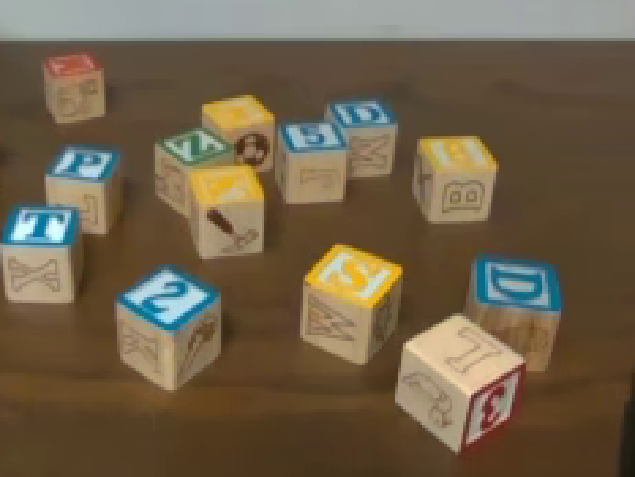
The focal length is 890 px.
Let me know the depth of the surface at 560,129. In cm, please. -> 53.8
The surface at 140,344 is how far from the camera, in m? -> 0.334
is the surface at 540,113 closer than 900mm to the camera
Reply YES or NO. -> YES.
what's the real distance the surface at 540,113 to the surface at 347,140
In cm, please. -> 15.7
